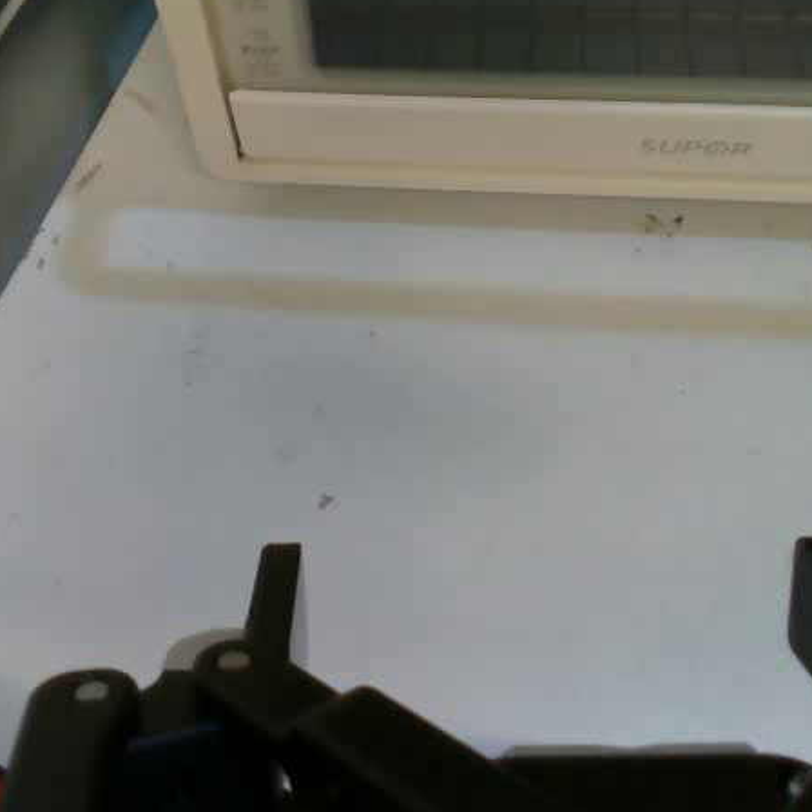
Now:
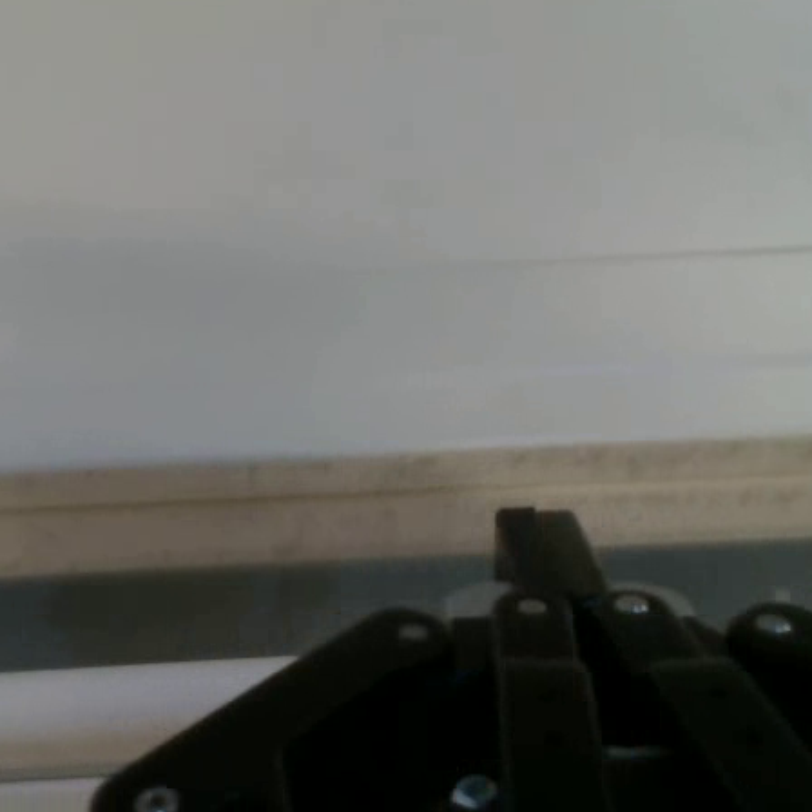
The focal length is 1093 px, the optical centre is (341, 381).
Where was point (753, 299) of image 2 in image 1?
out of view
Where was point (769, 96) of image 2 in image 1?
out of view
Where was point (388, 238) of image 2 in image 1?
out of view
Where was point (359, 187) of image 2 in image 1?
out of view
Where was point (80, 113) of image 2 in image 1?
out of view
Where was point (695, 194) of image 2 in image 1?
out of view
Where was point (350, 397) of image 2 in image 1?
out of view
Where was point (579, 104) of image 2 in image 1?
out of view
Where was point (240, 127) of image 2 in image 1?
out of view
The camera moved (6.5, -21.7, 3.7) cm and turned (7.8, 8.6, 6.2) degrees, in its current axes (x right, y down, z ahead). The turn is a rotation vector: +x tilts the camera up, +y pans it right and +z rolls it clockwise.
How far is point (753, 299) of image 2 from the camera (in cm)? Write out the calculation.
In image 1: out of view, so can't triangulate
Estimated depth ≈ 28.3 cm
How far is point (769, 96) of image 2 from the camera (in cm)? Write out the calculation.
In image 1: out of view, so can't triangulate
Estimated depth ≈ 32.9 cm
